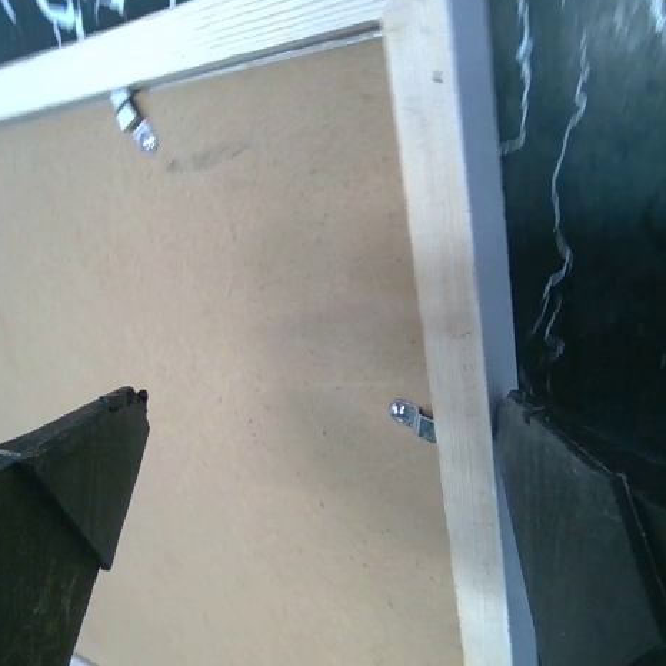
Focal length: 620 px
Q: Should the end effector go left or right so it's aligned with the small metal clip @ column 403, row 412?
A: My answer: right.
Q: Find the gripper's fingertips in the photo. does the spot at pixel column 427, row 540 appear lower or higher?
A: The spot at pixel column 427, row 540 is lower in the photo.
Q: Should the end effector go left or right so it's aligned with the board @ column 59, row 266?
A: My answer: left.
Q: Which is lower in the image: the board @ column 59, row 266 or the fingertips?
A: The fingertips are lower in the image.
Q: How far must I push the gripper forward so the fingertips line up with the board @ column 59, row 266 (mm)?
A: The board @ column 59, row 266 is 97 mm ahead.
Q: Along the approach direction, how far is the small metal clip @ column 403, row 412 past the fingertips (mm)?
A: It's 13 mm.
